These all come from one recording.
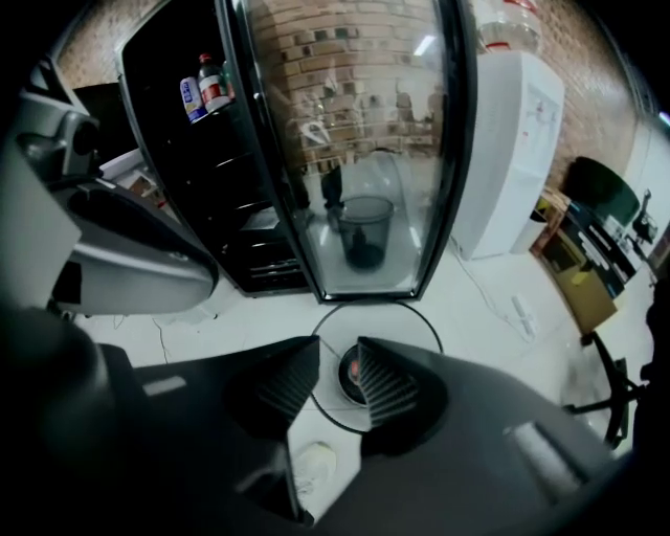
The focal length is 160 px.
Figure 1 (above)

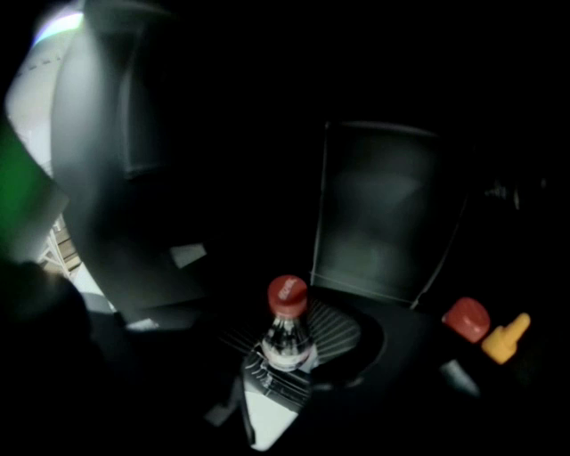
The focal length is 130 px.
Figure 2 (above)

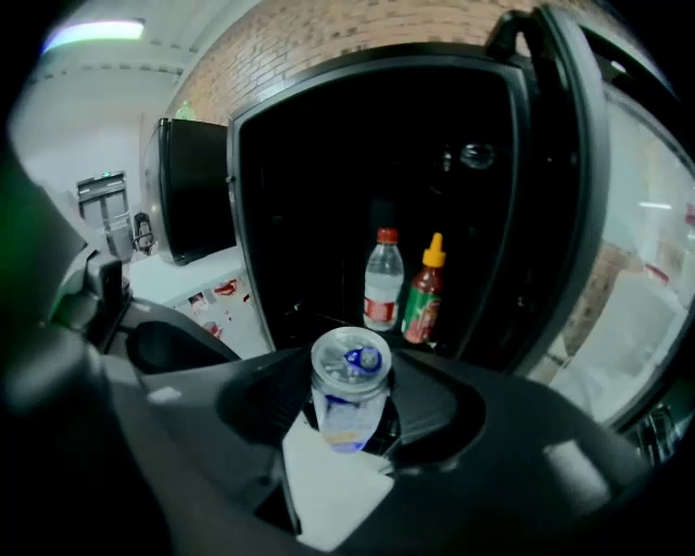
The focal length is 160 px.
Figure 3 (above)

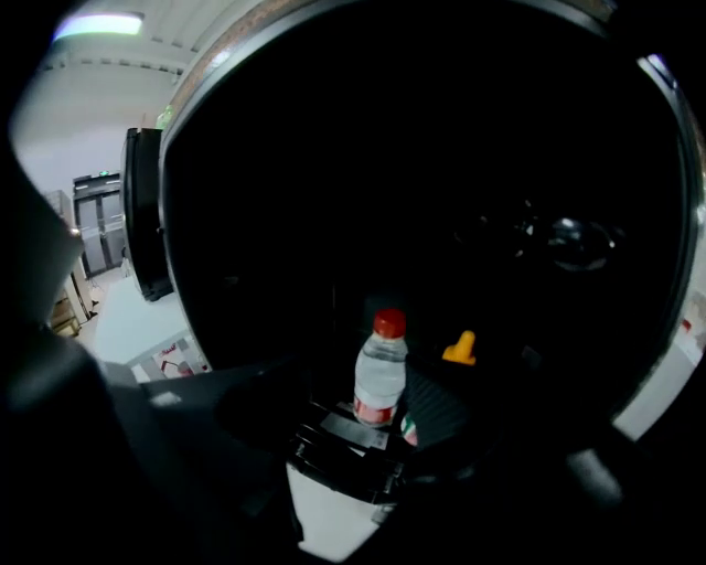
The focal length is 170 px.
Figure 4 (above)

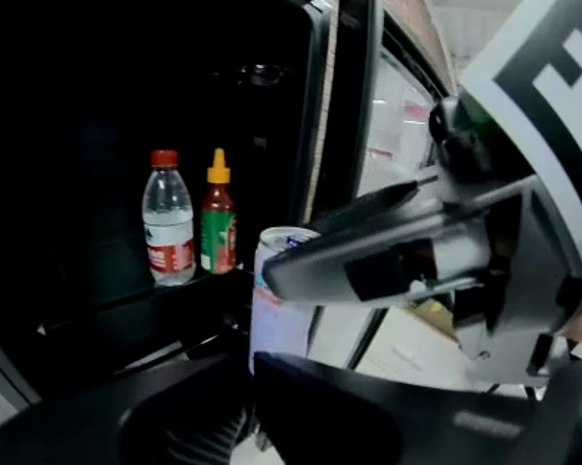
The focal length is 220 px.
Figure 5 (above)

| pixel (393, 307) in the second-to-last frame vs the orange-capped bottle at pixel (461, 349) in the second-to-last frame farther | pixel (393, 307) in the second-to-last frame |
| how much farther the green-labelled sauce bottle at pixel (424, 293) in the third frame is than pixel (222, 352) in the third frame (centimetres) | 12.7 |
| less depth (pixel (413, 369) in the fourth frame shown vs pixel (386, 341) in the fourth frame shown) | pixel (413, 369) in the fourth frame shown |
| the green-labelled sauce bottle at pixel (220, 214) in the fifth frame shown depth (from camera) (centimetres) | 28.5 |
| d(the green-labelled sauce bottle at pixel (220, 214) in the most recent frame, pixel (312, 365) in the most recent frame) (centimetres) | 24.0 |
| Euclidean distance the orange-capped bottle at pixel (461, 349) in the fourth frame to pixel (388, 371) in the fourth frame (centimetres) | 7.4 |
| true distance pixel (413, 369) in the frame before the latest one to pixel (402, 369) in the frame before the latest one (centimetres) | 9.4 |
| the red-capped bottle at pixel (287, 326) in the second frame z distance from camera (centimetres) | 8.7 |
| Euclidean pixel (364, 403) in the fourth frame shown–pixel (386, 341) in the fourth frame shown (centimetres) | 8.6 |
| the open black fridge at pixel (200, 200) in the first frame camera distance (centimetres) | 39.7 |
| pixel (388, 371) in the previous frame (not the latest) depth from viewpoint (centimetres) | 15.4 |
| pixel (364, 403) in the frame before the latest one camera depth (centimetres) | 16.7 |
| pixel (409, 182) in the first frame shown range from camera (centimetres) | 27.8 |
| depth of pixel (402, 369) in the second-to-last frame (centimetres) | 15.4 |
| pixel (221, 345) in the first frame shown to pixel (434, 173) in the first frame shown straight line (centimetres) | 88.3 |
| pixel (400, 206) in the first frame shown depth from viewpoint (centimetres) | 31.8 |
